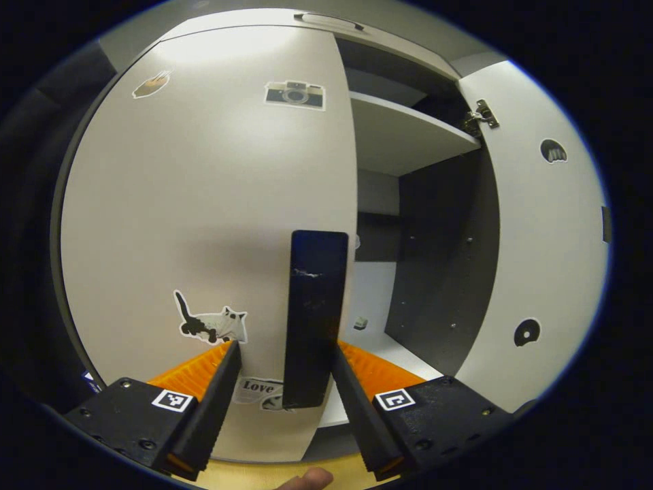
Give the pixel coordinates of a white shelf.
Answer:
(407, 137)

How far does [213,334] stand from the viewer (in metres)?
0.12

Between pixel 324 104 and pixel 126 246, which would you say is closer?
pixel 126 246

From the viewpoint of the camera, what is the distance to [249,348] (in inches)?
4.77

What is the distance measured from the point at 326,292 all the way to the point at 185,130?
0.15 m

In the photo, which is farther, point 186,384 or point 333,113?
point 333,113

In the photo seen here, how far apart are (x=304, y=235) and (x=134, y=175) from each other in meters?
0.12

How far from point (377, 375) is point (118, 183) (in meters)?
0.21

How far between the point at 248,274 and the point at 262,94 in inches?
5.41

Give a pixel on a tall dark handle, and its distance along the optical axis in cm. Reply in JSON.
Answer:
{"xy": [317, 306], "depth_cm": 11.8}

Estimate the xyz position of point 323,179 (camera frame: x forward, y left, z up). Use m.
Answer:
(0.122, 0.001, 0.043)

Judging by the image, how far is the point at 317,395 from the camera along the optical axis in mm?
122

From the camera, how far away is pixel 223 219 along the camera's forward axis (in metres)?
0.11

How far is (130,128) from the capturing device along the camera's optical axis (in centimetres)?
8.9

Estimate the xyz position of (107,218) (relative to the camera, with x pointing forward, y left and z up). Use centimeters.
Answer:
(9.1, 14.8, 2.3)

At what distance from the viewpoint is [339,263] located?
0.12 meters

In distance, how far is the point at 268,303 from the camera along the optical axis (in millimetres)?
121

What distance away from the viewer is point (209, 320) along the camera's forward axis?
0.374 feet
